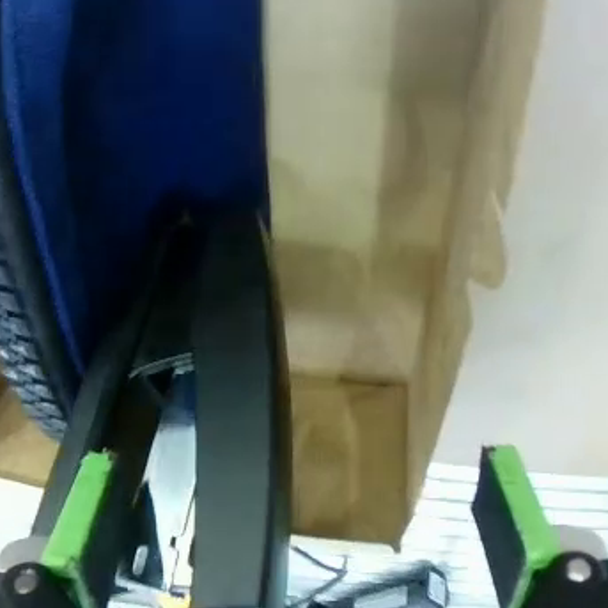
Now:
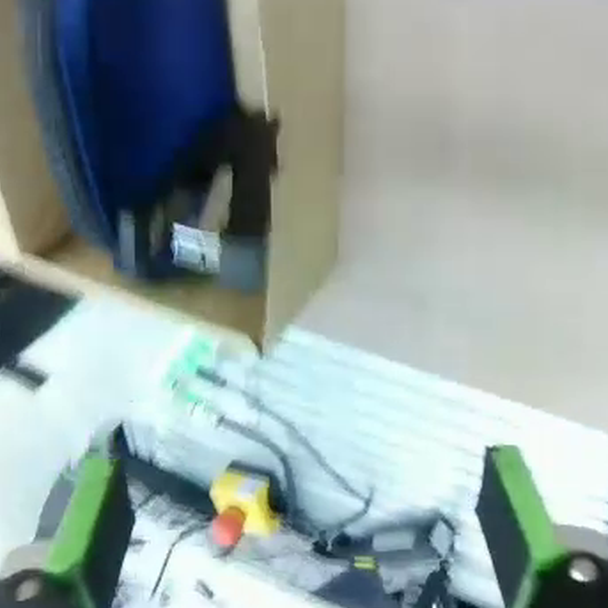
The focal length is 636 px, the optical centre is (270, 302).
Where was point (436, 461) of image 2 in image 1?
[425, 516]
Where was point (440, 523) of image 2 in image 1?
[432, 574]
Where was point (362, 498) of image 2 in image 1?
[335, 568]
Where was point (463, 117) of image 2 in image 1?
out of view
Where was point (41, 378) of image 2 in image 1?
out of view
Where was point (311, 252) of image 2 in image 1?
[413, 384]
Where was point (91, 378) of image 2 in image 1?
[14, 537]
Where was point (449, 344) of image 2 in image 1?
[546, 439]
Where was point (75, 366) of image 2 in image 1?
out of view
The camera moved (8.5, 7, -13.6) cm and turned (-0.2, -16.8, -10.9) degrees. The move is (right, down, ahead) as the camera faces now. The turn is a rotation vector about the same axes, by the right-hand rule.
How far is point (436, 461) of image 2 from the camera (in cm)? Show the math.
In image 1: (425, 516)
Lens distortion: too large to triangulate
Estimated depth ≈ 63.4 cm
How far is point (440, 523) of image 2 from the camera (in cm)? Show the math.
In image 1: (432, 574)
Lens distortion: too large to triangulate
Estimated depth ≈ 67.4 cm
